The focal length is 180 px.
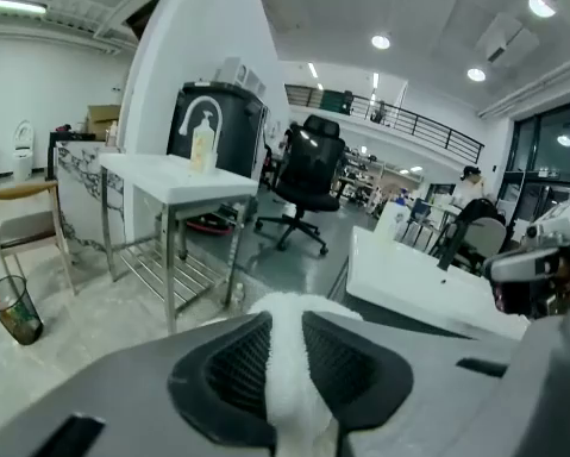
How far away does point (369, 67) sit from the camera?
459.1 cm

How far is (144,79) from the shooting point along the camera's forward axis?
2.430ft

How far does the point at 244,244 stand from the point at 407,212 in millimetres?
1043

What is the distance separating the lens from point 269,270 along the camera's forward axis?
108.0cm

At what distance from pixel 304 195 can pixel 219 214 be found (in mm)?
614

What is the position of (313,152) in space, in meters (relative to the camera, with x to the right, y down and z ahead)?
(0.269, -0.711, 1.596)

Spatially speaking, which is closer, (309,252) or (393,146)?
(309,252)

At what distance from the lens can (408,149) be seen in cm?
493.5

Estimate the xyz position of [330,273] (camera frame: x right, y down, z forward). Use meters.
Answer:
(0.321, 0.319, 1.239)

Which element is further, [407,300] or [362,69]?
[362,69]

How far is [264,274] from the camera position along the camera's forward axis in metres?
1.038

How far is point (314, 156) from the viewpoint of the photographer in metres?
1.602

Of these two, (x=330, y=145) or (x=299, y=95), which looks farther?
(x=299, y=95)

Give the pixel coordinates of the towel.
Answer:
[293, 392]

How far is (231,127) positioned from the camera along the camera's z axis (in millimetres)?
1039

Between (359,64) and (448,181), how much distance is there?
16.811ft

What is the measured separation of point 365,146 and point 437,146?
8.017 feet

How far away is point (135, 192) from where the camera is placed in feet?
3.312
